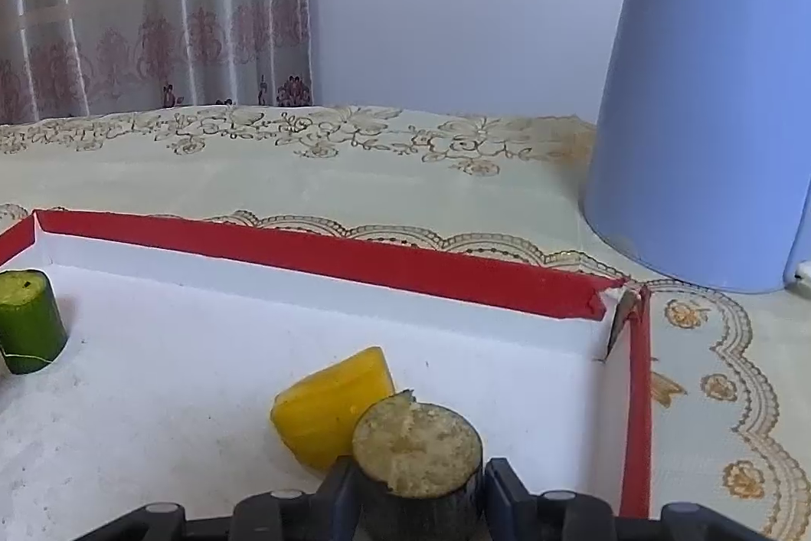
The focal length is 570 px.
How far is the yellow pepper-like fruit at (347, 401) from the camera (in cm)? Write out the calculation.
Physical size ~ 4.0 cm
Endpoints: (285, 443), (390, 373)
Size in pixels = sqrt((390 - 285)**2 + (443 - 373)**2) = 126 px
Depth = focal length * physical size / size in pixels = 570 * 4.0 / 126 = 18.1 cm
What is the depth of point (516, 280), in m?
0.218
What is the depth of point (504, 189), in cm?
36.5
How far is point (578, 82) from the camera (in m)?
0.912
